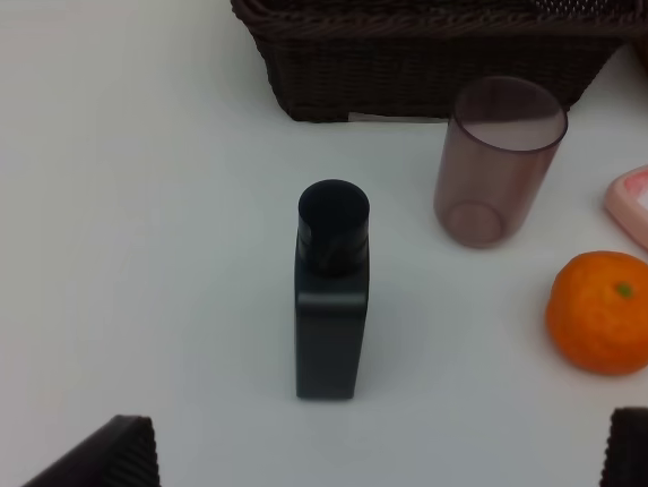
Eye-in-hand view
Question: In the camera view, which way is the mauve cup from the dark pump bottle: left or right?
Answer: Right.

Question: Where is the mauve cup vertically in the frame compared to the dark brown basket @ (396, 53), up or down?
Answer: Down.

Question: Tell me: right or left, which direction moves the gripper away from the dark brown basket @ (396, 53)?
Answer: Left.

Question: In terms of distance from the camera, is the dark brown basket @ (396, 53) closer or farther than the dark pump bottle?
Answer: Farther.

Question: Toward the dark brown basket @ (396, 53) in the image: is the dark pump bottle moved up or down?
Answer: Up.

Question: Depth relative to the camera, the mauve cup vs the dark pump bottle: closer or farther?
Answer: Farther.

